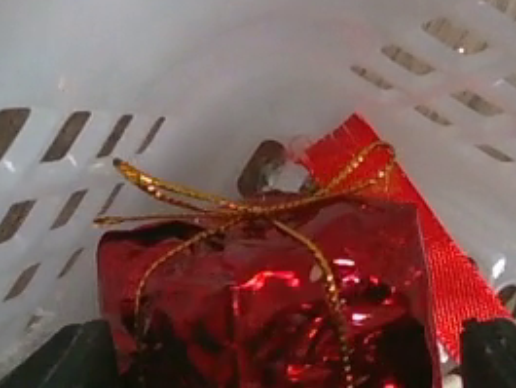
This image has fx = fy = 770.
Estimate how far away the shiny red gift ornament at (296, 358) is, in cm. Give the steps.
Actual span: about 3.8 cm
Opposite edges: (119, 358), (435, 358)
Span in pixels = 435 - 119 = 316 px
Depth = focal length * actual span / span in pixels = 770 * 3.8 / 316 = 9.3 cm
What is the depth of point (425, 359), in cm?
9.1
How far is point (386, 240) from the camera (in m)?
0.096
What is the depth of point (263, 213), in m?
0.099
